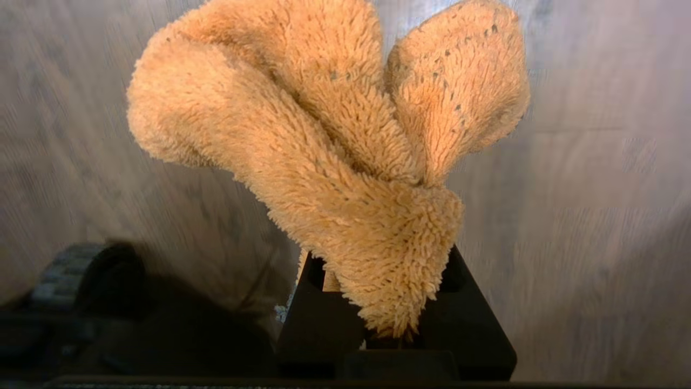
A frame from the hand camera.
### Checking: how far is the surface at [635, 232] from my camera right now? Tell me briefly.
Around 48.5 cm.

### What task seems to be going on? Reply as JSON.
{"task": "picking up or moving a fluffy cloth"}

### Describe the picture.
A black gripper holds a fluffy orange cloth above a wood-look floor, with a dark object at the lower left.

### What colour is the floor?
Greyish brown

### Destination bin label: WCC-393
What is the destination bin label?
WCC-393

